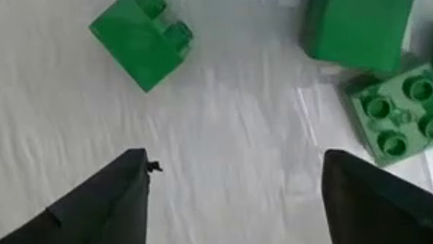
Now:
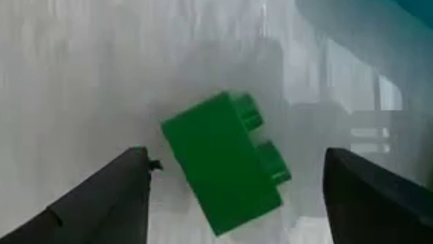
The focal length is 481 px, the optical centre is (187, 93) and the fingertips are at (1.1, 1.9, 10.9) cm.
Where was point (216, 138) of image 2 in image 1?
[131, 29]
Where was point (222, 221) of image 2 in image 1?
[148, 82]
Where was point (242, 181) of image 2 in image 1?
[155, 53]
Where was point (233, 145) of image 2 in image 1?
[142, 30]
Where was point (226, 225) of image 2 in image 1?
[151, 84]
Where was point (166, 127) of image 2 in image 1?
[93, 28]
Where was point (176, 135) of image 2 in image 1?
[102, 33]
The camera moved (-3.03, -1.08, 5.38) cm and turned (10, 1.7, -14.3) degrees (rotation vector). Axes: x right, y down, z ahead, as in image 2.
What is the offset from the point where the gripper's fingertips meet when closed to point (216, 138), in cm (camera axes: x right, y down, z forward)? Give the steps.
Match in image 1: (131, 29)
Lens distortion: small
Without the rotation = (131, 29) rotated by (-10, -1.7, 14.3) degrees = (124, 99)
Disparity in x = 124 - 216 = -92 px
Pixels from centre = 124 - 187 = -63 px
Depth = (focal length * move right - pixels from centre * move ahead) / disparity = (481 * (-3.03) - (-63) * 5.38) / (-92) = (-1457.43 - (-338.94)) / (-92) = -1118.49 / (-92) = 12.2 cm
Right of the camera = (x - centre x) * depth / focal length = (216 - 187) * 12.2 / 481 = 0.7 cm
Down from the camera = (y - centre y) * depth / focal length = (138 - 93) * 12.2 / 481 = 1.1 cm
From the fingertips = (right, down, depth) - fingertips = (0.7, 1.1, 12.2) - (1.1, 1.9, 10.9) = (-0.4, -0.8, 1.3) cm
Between the fingers? maybe
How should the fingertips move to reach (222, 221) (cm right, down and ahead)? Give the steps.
Match in image 1: (148, 82)
Lens distortion: small
Without the rotation = (148, 82) rotated by (-10, -1.7, 14.3) degrees = (127, 154)
Disparity in x = 127 - 222 = -95 px
Pixels from centre = 127 - 187 = -60 px
Depth = (focal length * move right - pixels from centre * move ahead) / disparity = (481 * (-3.03) - (-60) * 5.38) / (-95) = (-1457.43 - (-322.8)) / (-95) = -1134.63 / (-95) = 11.9 cm
Right of the camera = (x - centre x) * depth / focal length = (222 - 187) * 11.9 / 481 = 0.9 cm
Down from the camera = (y - centre y) * depth / focal length = (221 - 93) * 11.9 / 481 = 3.2 cm
From the fingertips = (right, down, depth) - fingertips = (0.9, 3.2, 11.9) - (1.1, 1.9, 10.9) = (-0.2, 1.3, 1.0) cm
Between the fingers? maybe
